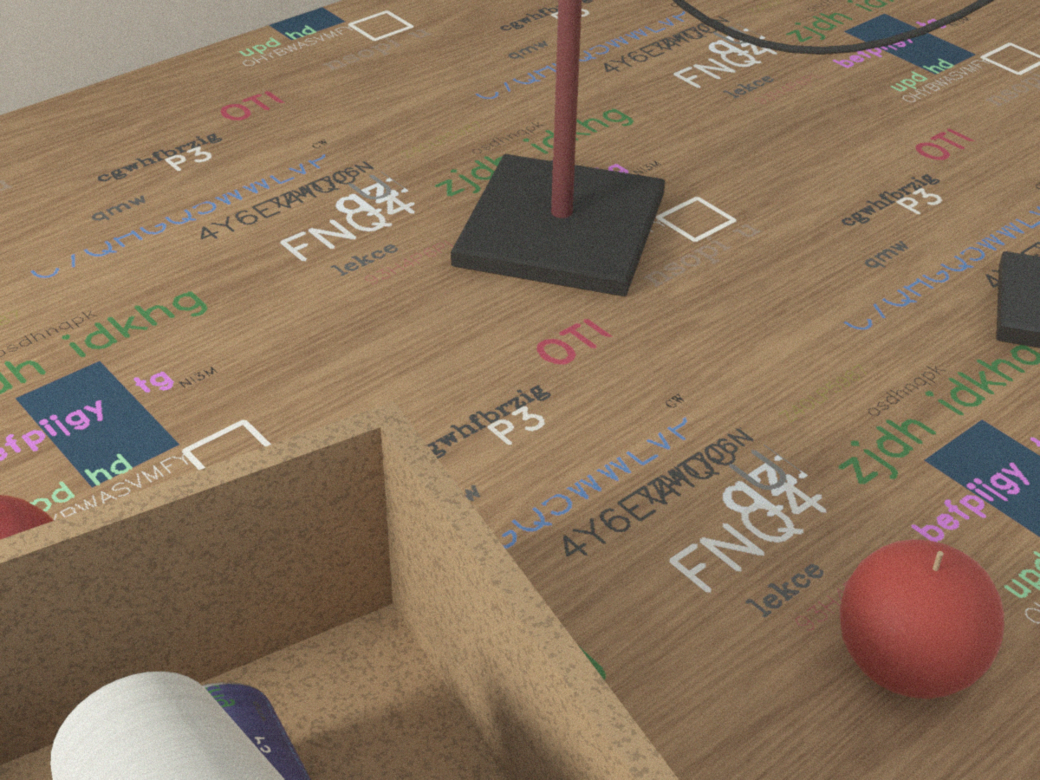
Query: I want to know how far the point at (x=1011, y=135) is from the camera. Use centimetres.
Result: 104.4 centimetres
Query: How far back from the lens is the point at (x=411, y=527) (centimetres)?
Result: 62.3 centimetres
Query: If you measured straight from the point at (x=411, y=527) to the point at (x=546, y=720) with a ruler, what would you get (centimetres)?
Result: 11.8 centimetres
